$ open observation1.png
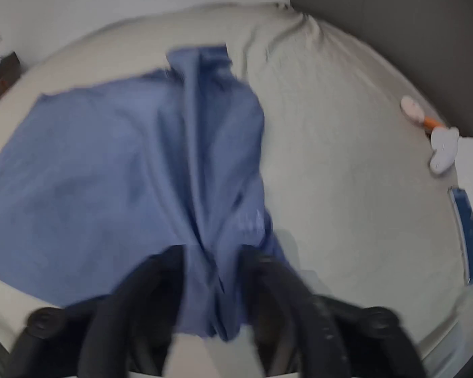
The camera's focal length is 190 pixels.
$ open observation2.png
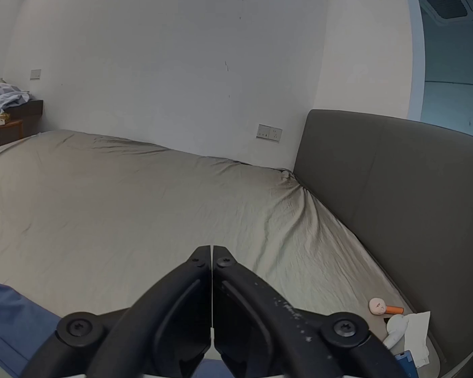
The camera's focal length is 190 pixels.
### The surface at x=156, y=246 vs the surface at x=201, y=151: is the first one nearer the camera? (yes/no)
yes

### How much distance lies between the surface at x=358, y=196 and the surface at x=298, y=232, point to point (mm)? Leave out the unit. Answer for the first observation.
88

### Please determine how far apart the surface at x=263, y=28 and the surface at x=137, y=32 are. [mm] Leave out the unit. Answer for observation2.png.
904

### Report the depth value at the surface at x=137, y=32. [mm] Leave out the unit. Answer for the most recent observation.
903

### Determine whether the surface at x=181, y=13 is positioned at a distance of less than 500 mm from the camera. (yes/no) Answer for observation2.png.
no

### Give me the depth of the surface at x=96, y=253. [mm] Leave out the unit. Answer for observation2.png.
352

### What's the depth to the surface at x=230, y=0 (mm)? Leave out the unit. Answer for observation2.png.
882

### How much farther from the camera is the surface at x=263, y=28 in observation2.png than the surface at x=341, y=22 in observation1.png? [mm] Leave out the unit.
509

